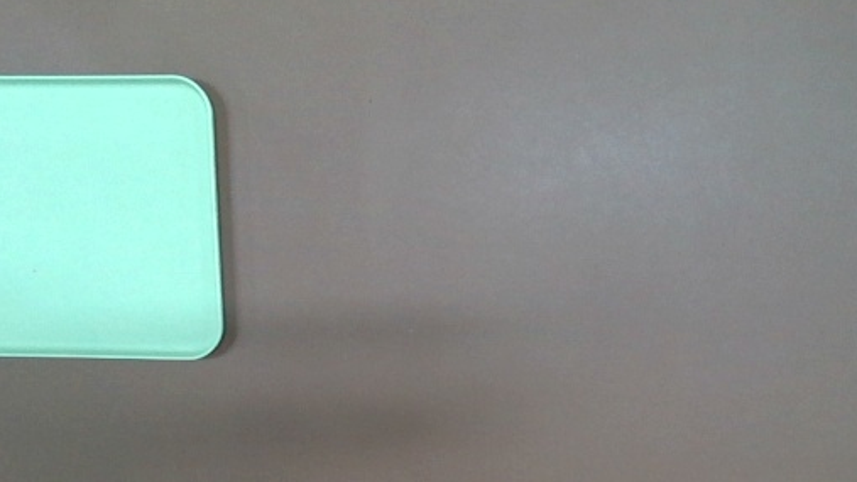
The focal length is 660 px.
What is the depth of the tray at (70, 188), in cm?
62.7
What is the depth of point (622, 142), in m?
0.588
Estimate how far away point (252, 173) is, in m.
0.612
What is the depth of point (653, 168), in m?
0.591
